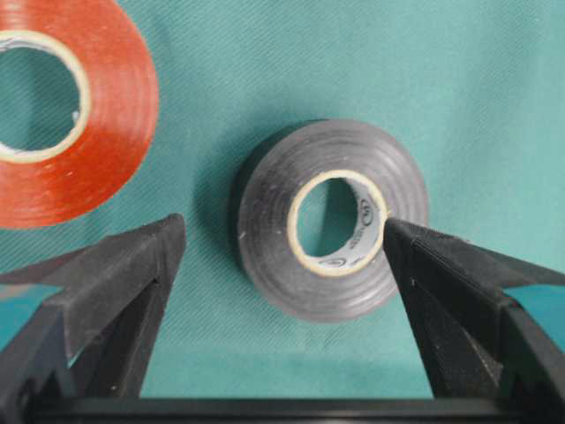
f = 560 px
Q: Depth reading at the black roll located at <332, 219> (millimetres)?
A: 210 millimetres
Q: Say which is more distant from the camera: the point at <307, 307> or the point at <94, 403>.
A: the point at <307, 307>
Q: Give me the range from the camera to the point at <297, 291>. In millimetres, please.
A: 191 millimetres
Q: Which sits in front relative to the camera, the point at <523, 360> or the point at <131, 252>?
A: the point at <523, 360>
Q: Quick check: how far is the point at <265, 177> from the black roll located at <332, 219> (millimetres)?
A: 38 millimetres
